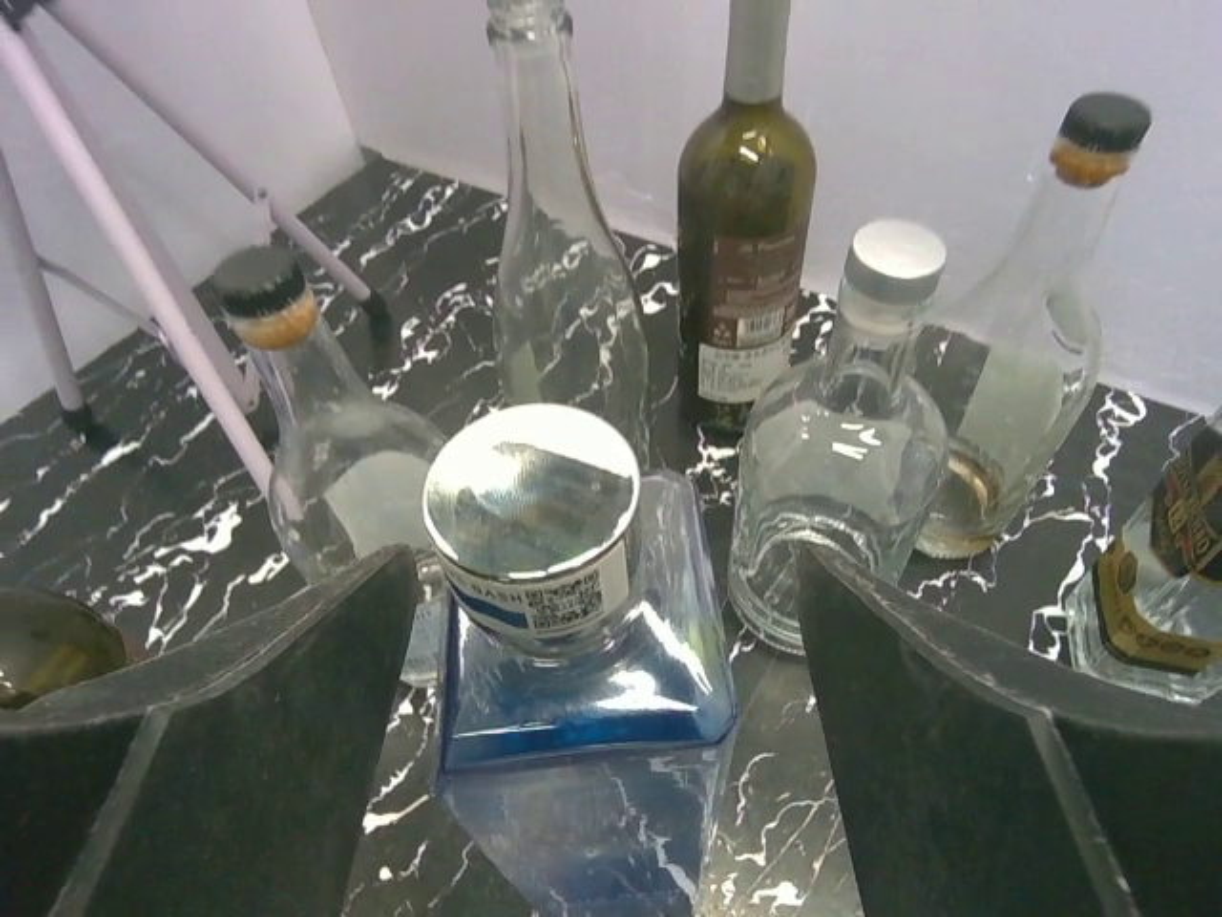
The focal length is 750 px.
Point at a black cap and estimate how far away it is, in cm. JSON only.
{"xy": [1104, 123], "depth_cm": 27.6}
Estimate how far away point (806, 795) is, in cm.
37.3
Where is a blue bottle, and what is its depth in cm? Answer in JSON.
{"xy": [587, 726], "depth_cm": 13.5}
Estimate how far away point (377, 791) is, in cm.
38.6
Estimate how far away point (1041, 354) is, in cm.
34.2
